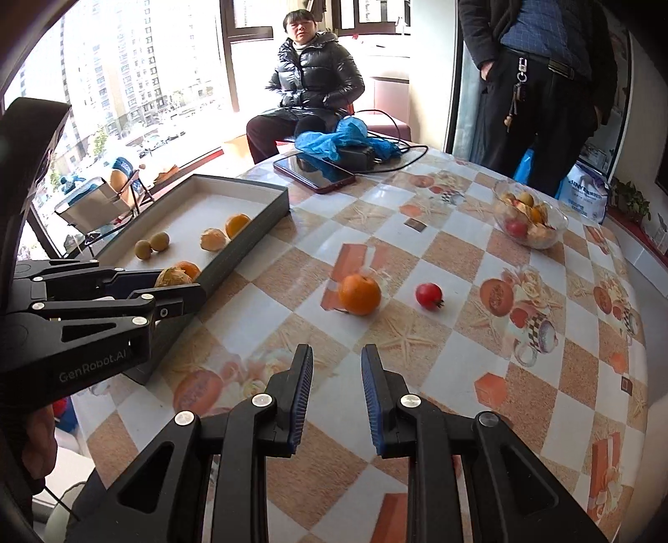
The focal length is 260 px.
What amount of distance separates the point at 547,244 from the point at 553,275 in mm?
42

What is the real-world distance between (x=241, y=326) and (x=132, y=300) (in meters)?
0.131

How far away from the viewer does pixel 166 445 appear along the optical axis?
0.049 metres

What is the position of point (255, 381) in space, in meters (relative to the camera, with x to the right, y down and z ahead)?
(-0.064, 0.076, 0.188)

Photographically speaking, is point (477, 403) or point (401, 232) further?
point (401, 232)

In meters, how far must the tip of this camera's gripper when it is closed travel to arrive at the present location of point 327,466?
0.089

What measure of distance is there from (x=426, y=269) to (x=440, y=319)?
0.208 feet

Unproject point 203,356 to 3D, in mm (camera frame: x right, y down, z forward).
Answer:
(-118, 64, 203)

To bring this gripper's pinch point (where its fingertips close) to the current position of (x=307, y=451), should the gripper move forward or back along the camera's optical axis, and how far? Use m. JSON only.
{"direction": "forward", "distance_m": 0.024}

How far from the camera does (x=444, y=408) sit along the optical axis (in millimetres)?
168

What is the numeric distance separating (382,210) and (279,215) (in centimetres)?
13.7

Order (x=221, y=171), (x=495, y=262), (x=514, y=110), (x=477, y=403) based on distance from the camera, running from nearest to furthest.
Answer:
(x=477, y=403)
(x=495, y=262)
(x=514, y=110)
(x=221, y=171)

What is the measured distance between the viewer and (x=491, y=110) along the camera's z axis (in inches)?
23.58

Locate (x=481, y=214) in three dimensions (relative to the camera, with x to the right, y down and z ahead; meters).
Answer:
(0.218, -0.108, 0.333)

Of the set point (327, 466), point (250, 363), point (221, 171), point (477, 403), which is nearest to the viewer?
point (327, 466)

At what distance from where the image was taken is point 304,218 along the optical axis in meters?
0.331

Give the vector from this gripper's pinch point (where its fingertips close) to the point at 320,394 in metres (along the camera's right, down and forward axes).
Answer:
(-0.013, 0.045, 0.052)

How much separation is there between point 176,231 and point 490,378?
420 millimetres

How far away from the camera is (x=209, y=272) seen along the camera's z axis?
234 millimetres

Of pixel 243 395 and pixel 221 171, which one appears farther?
pixel 221 171

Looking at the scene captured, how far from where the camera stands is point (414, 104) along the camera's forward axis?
1.218 m

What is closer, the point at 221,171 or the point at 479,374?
the point at 479,374

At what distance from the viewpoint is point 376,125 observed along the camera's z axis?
3.252 ft

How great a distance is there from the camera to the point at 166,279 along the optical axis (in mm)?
140

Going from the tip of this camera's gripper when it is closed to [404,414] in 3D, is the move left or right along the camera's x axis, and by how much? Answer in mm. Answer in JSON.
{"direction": "right", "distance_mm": 20}

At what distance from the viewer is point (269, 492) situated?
13.1 cm

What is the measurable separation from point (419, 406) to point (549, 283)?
295 millimetres
